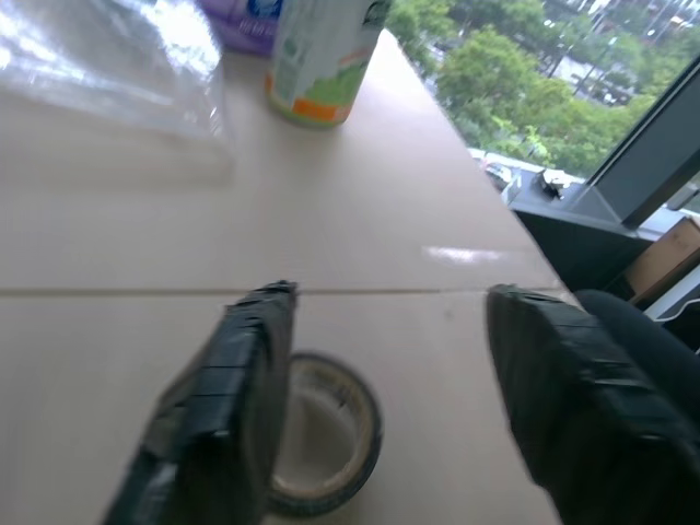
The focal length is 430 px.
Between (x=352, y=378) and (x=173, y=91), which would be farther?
(x=173, y=91)

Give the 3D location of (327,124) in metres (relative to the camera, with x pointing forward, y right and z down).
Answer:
(0.301, -0.013, -0.097)

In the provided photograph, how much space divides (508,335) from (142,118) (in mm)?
213

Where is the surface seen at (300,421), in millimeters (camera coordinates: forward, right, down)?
(141, -15, 52)

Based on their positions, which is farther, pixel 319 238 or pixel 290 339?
pixel 319 238

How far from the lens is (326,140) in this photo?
0.970 feet

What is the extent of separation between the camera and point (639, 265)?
1089 mm

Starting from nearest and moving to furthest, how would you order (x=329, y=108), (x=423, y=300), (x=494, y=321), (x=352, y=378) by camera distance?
(x=494, y=321), (x=352, y=378), (x=423, y=300), (x=329, y=108)

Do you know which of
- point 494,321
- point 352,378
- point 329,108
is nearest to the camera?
point 494,321

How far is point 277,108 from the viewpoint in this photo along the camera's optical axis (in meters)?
0.287

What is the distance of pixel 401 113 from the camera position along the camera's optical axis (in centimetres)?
36.5

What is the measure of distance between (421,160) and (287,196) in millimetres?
125

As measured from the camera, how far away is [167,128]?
0.773ft

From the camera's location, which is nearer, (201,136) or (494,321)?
(494,321)

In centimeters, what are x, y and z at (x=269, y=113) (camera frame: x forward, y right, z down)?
(29.2, -5.2, -10.2)

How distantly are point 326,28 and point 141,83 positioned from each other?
0.105 metres

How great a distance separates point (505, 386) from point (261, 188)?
0.612ft

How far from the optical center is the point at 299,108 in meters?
0.282

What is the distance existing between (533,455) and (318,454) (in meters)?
0.078

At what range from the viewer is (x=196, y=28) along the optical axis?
10.07 inches

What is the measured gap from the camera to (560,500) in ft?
0.222

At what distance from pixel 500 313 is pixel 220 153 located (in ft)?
0.663

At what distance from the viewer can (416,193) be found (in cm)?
28.9
